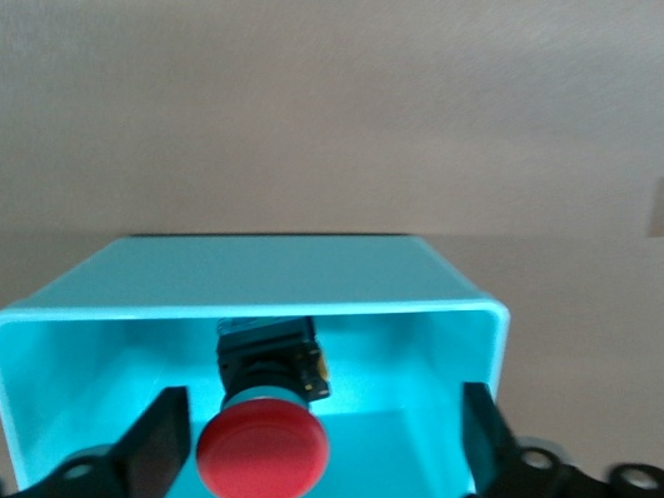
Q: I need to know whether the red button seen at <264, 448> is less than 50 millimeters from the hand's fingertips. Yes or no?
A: yes
